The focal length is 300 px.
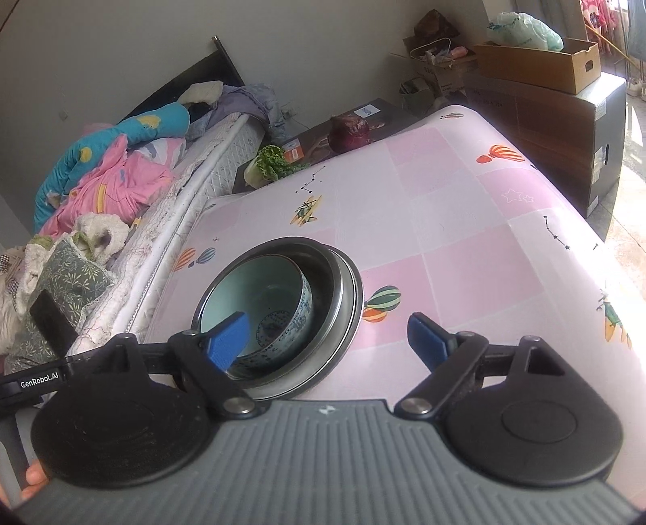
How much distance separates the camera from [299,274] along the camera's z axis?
0.910ft

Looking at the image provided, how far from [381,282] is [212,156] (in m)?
0.91

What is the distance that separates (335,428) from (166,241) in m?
0.74

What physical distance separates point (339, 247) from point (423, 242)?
11.0 centimetres

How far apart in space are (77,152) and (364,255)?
46.63 inches

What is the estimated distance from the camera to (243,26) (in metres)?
1.41

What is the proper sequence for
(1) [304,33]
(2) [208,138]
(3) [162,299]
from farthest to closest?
(1) [304,33] > (2) [208,138] > (3) [162,299]

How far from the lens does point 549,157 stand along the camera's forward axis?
2.521 feet

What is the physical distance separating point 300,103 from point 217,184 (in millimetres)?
1004

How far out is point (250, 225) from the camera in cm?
52.3

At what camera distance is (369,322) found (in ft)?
0.95

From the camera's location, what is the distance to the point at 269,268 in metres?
0.31

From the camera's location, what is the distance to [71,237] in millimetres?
607

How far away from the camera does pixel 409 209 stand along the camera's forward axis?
1.261ft

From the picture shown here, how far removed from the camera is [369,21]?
135.2cm

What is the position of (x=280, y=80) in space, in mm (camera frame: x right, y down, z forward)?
(-281, -1016, 1627)

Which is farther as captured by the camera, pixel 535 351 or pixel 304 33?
pixel 304 33

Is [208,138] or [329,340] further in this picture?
[208,138]

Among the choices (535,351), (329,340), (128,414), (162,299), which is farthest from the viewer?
(162,299)

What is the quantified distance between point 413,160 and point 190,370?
469 millimetres

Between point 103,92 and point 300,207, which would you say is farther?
point 103,92

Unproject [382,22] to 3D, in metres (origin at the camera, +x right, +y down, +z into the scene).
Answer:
(0.320, -1.280, 1.346)

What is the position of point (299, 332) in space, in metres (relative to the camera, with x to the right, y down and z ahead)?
(-0.023, 0.072, 0.247)
